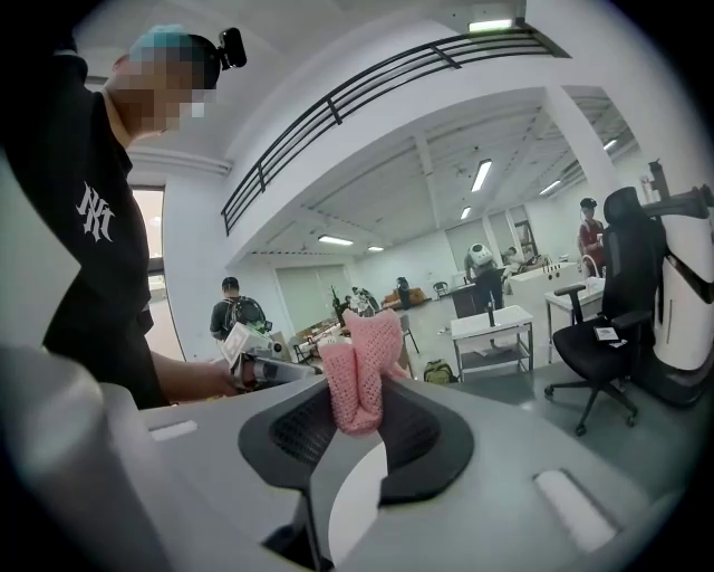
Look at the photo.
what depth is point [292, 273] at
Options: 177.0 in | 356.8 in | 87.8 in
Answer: 177.0 in
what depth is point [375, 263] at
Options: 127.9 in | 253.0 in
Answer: 253.0 in
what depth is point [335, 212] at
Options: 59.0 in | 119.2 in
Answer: 119.2 in
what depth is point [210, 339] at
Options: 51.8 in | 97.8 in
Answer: 97.8 in
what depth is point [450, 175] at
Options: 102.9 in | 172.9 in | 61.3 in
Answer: 102.9 in
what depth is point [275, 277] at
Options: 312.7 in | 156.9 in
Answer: 156.9 in
